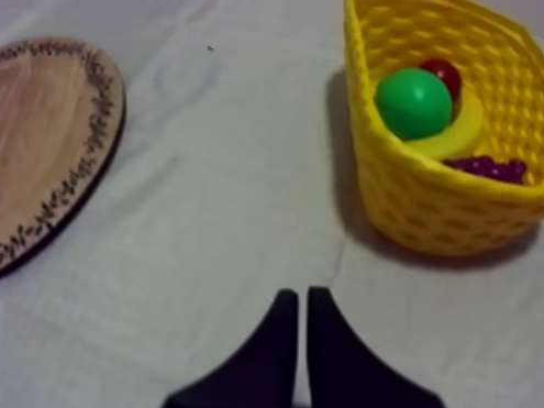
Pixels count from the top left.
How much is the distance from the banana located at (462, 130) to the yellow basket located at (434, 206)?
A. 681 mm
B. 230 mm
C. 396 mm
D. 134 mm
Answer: D.
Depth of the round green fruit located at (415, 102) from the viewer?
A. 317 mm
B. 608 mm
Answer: A.
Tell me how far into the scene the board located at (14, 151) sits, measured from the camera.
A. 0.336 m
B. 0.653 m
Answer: A.
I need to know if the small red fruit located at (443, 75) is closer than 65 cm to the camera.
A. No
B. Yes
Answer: B.
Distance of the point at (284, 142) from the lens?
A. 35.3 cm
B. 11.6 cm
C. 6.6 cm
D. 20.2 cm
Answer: A.
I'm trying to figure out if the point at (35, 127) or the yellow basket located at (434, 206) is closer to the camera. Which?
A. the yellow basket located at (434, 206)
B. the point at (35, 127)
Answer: A.
